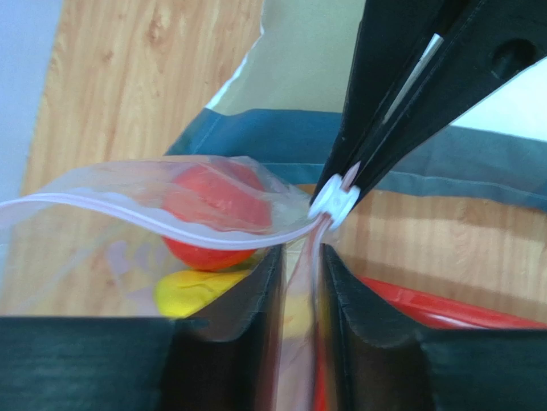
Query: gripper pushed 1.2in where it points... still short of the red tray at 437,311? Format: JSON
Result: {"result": true}
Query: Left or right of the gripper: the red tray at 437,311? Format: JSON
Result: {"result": "right"}
